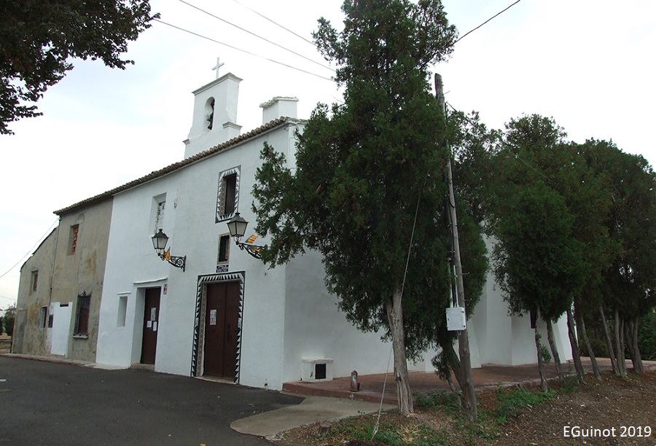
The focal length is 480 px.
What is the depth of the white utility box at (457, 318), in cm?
648.4
